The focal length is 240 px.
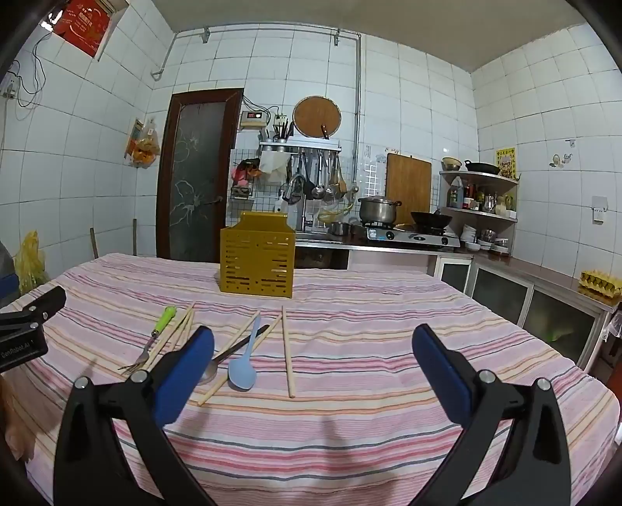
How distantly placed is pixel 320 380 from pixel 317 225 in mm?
1529

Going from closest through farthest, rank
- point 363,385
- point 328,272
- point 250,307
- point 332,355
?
1. point 363,385
2. point 332,355
3. point 250,307
4. point 328,272

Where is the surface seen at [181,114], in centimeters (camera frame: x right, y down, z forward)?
(-107.6, -116.3, 151.0)

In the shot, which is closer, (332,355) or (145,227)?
(332,355)

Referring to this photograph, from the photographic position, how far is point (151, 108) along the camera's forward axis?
1.427 metres

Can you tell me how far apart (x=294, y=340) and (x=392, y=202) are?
1.283 metres

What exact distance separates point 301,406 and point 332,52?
91.25 inches

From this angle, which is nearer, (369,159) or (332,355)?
(332,355)

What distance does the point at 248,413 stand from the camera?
0.177 meters

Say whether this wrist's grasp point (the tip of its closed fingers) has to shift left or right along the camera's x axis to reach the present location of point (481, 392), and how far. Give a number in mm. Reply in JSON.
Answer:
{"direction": "right", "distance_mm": 52}

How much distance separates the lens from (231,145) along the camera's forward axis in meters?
1.605

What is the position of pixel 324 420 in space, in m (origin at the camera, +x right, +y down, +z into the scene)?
(0.011, 0.147, 0.176)

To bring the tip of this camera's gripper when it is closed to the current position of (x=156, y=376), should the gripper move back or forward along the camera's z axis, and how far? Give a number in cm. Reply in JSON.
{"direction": "back", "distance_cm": 6.8}

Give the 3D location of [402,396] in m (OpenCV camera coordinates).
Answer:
(0.095, 0.147, 0.207)

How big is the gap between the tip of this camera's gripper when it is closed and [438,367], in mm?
72

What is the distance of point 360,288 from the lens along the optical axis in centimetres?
54.2

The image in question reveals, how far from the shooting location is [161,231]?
1685mm

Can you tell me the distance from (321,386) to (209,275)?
42.4 cm

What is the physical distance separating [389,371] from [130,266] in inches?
25.55

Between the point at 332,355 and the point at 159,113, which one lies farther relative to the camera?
the point at 159,113

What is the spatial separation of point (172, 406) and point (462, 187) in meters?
2.160

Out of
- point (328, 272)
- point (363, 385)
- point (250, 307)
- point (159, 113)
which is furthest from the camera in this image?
point (159, 113)

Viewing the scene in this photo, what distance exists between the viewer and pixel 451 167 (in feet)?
5.620

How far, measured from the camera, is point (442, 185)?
1.834 metres

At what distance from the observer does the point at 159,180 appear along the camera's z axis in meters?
1.595

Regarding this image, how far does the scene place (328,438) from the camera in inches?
6.12

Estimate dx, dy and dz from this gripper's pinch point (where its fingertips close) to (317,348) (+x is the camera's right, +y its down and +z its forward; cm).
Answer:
(0.5, 8.4, 16.9)
